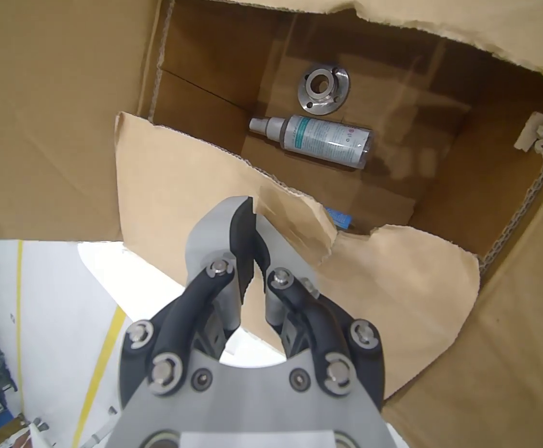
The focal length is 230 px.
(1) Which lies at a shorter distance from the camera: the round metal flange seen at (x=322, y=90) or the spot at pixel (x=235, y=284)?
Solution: the spot at pixel (x=235, y=284)
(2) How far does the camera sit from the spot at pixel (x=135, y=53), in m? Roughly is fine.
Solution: 0.14 meters
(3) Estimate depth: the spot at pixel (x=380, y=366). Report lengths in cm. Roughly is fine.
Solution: 7 centimeters
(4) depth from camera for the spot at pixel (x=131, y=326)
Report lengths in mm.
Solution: 71 millimeters
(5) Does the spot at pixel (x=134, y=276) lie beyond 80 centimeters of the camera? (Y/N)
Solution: N
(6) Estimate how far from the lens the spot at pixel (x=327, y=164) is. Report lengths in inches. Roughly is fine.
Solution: 11 inches
